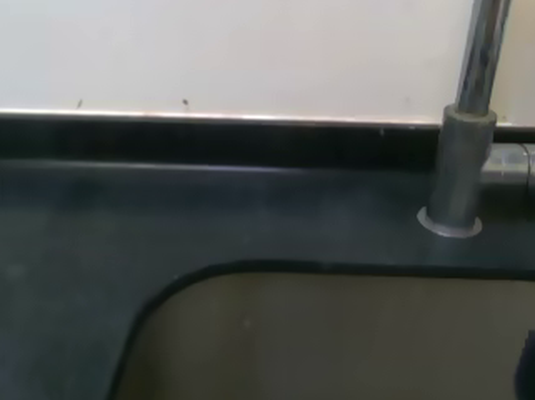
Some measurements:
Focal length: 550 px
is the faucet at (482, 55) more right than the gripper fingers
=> yes
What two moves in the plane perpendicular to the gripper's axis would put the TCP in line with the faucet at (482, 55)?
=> right: 0.144m; down: 0.036m
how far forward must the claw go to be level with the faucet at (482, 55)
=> around 0.284m
